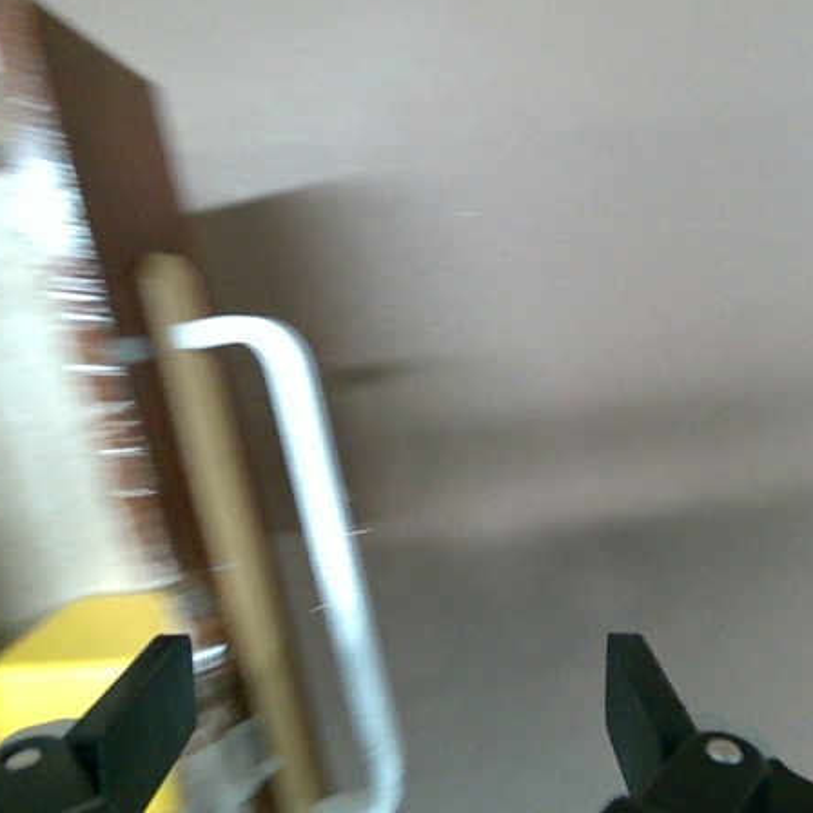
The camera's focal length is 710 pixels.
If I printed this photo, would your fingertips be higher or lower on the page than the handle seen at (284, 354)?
Lower.
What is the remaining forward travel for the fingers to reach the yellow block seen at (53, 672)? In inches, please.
1.7 inches.
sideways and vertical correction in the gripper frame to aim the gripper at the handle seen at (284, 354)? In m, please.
Left: 0.040 metres; up: 0.067 metres.
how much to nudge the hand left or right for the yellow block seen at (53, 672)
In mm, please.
Left: 108 millimetres.
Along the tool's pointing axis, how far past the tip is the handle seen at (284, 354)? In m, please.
0.061 metres.
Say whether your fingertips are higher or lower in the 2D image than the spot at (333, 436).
Lower.
